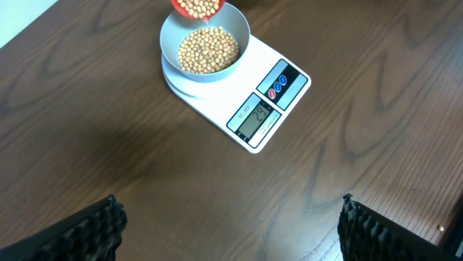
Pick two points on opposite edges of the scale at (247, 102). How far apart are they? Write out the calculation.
Real size ≈ 15.1 cm
Opposite edges: (202, 115), (259, 40)
Apparent size = sqrt((259 - 202)^2 + (115 - 40)^2) = 94 px
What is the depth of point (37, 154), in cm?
35.2
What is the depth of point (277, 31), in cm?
40.6
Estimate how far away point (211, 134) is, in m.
0.36
